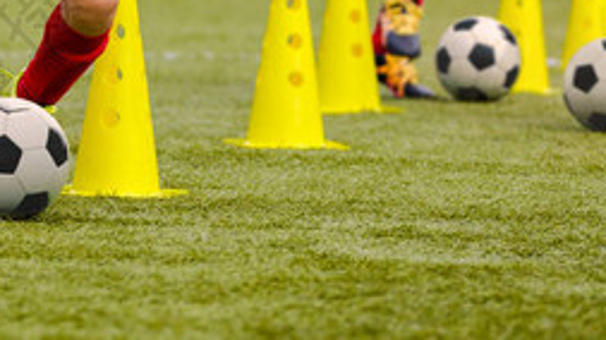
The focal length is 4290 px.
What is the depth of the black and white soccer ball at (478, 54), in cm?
1472.7
